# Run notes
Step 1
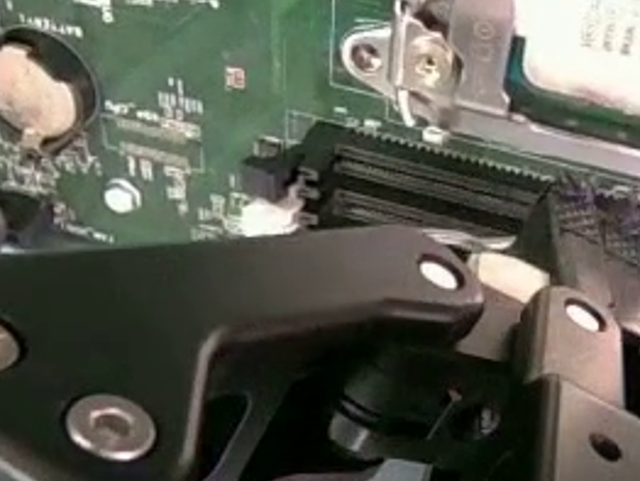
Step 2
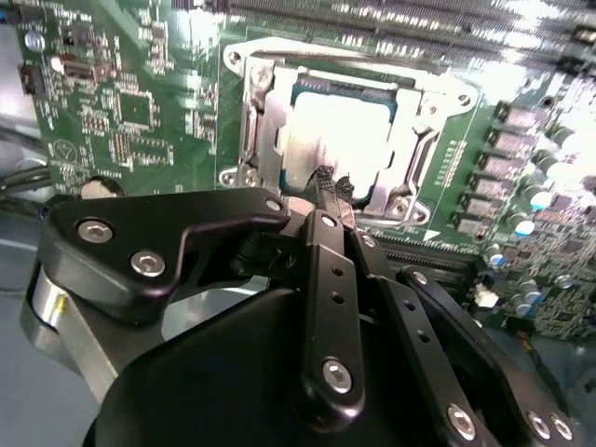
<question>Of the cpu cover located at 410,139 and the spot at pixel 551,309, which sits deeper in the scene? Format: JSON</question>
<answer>{"answer": "spot at pixel 551,309"}</answer>
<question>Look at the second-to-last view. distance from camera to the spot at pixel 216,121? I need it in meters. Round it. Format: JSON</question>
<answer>{"answer_m": 0.20}</answer>
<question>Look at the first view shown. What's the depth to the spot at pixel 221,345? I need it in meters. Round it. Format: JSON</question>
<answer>{"answer_m": 0.09}</answer>
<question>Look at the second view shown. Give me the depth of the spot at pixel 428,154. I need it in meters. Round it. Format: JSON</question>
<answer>{"answer_m": 0.16}</answer>
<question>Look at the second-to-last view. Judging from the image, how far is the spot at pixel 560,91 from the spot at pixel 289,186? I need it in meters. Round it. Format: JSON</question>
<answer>{"answer_m": 0.05}</answer>
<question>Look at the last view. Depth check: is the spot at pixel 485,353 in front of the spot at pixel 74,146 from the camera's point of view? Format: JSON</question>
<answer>{"answer": true}</answer>
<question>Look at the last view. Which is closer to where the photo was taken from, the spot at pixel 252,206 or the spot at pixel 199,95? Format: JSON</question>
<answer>{"answer": "spot at pixel 252,206"}</answer>
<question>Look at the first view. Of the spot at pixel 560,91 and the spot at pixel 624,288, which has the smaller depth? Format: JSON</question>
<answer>{"answer": "spot at pixel 624,288"}</answer>
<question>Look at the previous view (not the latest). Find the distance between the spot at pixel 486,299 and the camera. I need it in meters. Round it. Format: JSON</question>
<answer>{"answer_m": 0.12}</answer>
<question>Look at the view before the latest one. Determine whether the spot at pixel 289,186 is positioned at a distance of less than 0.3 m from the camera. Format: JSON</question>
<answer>{"answer": true}</answer>
